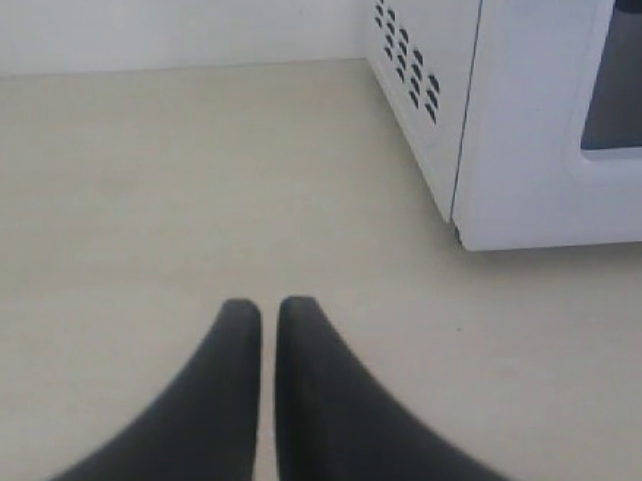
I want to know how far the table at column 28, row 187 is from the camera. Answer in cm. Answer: It's about 36.1cm away.
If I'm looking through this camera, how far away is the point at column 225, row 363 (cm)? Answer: Roughly 9.3cm from the viewpoint.
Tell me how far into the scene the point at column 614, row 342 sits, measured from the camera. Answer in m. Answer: I'd estimate 0.275m.
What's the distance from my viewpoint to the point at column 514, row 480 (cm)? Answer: I'd estimate 22.7cm.
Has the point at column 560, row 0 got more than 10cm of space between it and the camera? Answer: Yes
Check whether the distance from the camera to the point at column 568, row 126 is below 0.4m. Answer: Yes
